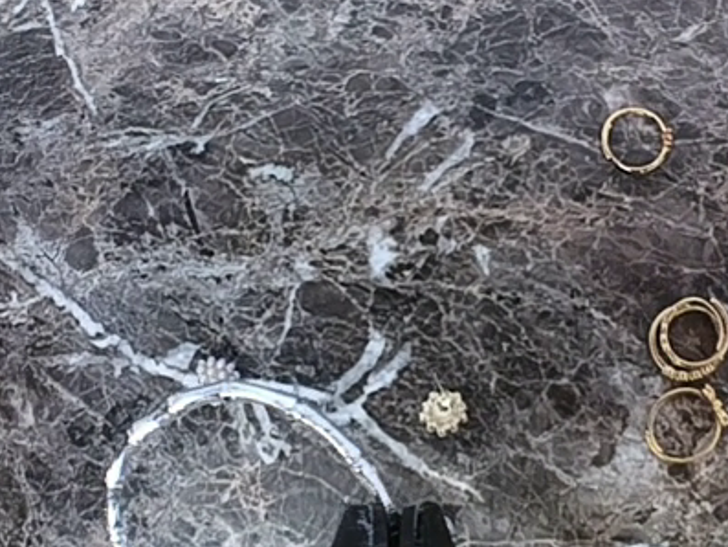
estimated depth of the point at (571, 228) - 17.9 cm.
the point at (83, 373) camera depth - 21.2 cm.
distance camera to the point at (701, 257) - 16.7 cm.
depth to the point at (662, 303) - 16.8 cm.
3D dist the point at (571, 228) to the point at (472, 118) - 4.7 cm.
